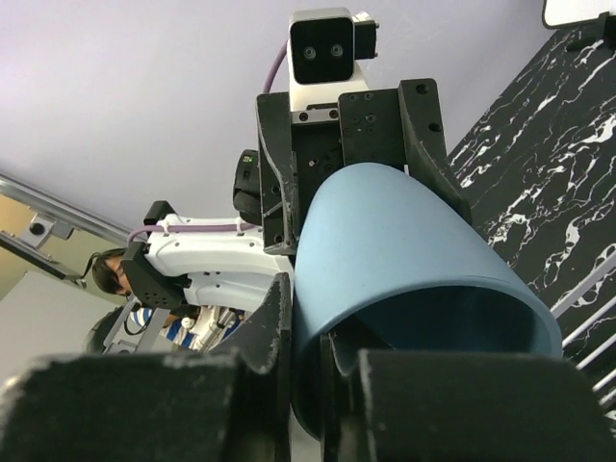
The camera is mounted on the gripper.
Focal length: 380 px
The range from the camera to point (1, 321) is 254.0 cm.
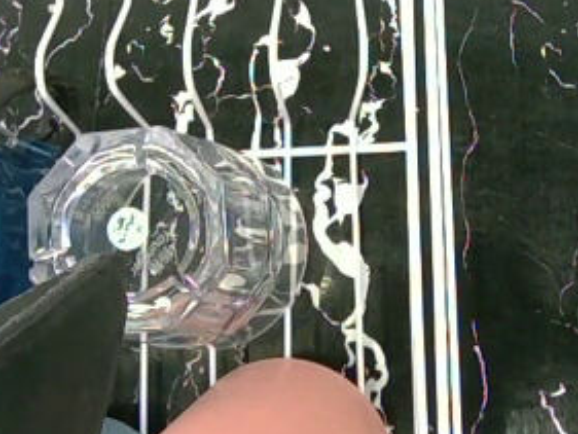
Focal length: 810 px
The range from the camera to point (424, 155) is 34.7 cm.
